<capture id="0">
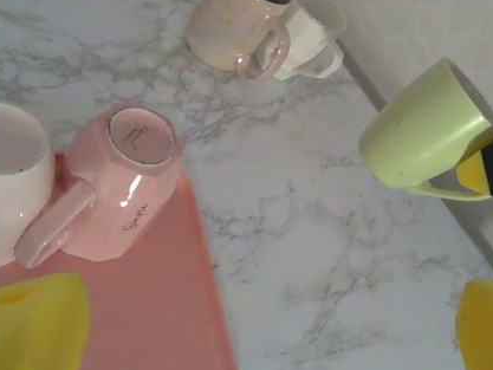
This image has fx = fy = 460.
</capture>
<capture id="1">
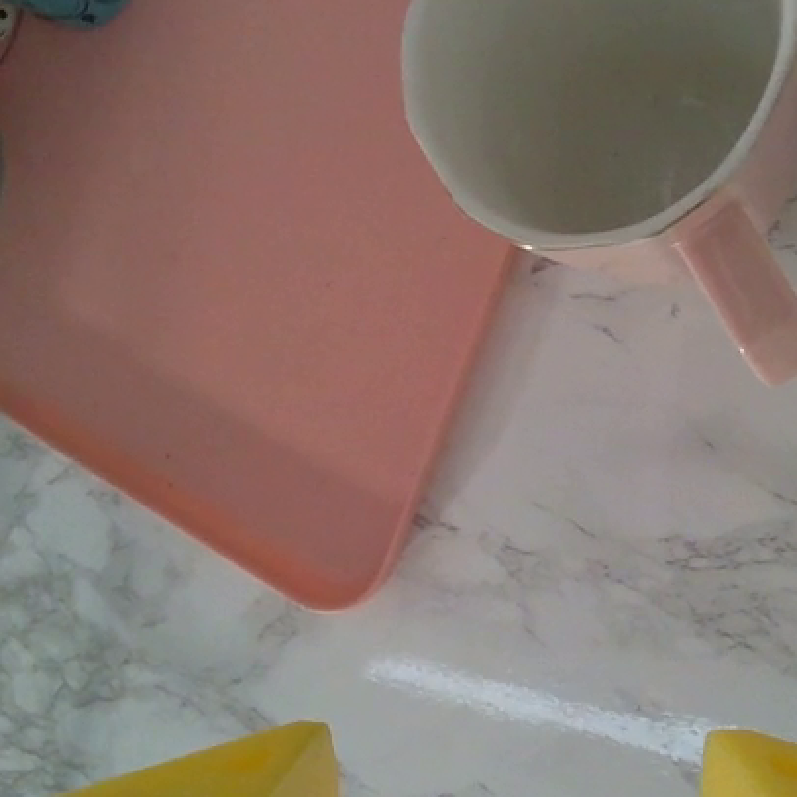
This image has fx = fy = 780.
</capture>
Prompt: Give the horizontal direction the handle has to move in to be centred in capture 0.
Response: Right.

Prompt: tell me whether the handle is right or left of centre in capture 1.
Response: Right.

